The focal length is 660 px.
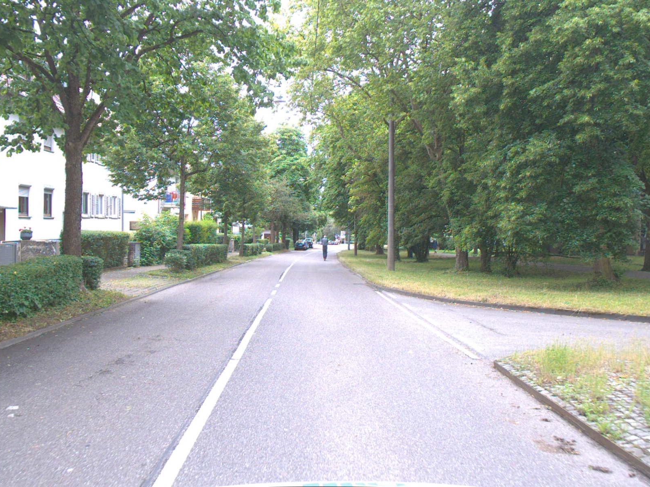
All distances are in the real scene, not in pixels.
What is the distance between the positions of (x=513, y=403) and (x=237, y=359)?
359 centimetres

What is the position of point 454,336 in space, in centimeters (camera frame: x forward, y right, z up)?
(1086, 214, -146)

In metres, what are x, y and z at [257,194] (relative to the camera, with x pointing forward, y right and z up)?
(41.08, -4.21, 2.95)

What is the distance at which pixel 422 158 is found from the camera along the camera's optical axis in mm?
31501

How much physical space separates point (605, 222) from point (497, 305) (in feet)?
22.1

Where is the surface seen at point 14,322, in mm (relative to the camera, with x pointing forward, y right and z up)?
(10630, -5043, -1219)

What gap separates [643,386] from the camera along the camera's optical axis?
20.0 ft

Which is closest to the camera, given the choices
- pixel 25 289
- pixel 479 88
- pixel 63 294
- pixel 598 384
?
pixel 598 384

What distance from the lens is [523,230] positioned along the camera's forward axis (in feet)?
60.7

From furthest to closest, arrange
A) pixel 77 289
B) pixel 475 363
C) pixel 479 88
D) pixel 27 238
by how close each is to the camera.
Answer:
1. pixel 27 238
2. pixel 479 88
3. pixel 77 289
4. pixel 475 363

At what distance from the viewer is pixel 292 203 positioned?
258 feet

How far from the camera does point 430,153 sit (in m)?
30.4

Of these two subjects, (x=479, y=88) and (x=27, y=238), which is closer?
(x=479, y=88)

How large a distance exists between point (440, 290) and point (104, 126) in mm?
10426

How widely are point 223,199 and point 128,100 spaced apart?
77.0ft

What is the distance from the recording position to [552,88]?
726 inches

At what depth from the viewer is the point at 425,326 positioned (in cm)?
1212

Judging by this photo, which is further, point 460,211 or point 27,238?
point 460,211

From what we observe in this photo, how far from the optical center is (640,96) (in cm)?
1650

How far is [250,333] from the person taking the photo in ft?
35.2

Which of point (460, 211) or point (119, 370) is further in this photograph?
point (460, 211)

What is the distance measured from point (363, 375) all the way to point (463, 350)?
90.3 inches

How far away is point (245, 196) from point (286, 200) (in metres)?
36.2
